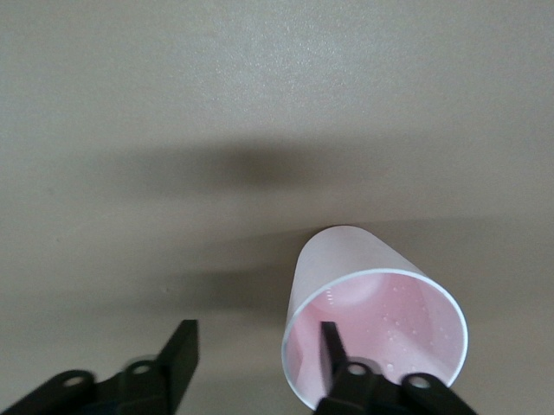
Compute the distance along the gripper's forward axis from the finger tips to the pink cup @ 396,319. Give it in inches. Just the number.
0.7
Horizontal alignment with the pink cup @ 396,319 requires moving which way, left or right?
right
